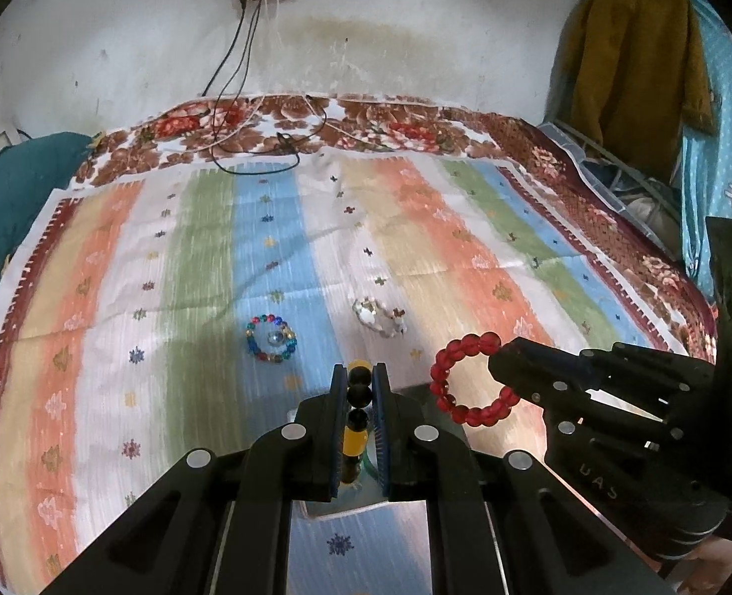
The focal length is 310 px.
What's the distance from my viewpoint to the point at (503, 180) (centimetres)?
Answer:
75.5 centimetres.
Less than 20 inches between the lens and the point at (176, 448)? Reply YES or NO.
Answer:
YES.
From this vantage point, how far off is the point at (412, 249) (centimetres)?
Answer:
47.7 centimetres.
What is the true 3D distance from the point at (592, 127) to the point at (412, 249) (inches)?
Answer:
42.1 inches.
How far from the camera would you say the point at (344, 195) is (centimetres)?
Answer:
55.4 centimetres.
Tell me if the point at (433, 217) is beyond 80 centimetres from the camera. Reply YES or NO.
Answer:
NO.
